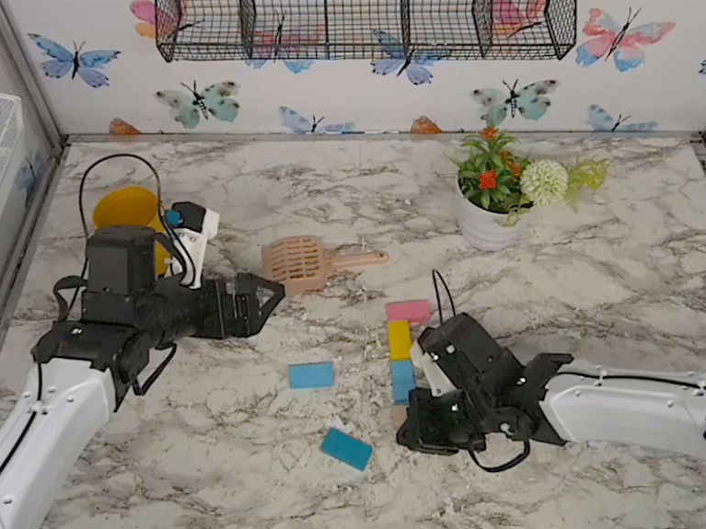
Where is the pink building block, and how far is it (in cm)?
(398, 312), 102.3 cm
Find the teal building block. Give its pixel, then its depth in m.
(357, 454), 0.880 m
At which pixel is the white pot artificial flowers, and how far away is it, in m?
(498, 189), 0.970 m
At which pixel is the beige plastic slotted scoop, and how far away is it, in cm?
(297, 263), 104.7 cm
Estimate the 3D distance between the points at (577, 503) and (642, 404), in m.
0.363
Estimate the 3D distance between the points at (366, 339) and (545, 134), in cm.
52.8
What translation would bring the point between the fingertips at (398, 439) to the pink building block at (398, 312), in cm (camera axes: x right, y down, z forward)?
1.0, -13.7, 14.7
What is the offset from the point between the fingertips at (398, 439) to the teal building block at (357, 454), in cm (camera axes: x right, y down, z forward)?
-5.1, 2.0, 0.4
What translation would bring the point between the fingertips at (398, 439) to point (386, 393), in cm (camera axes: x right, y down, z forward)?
-1.2, -4.3, 5.6
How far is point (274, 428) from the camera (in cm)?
90.3
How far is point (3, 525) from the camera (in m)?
0.439
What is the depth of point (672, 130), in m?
1.266
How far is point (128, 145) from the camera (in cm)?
125.1
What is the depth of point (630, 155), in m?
1.215
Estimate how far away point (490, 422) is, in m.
0.691
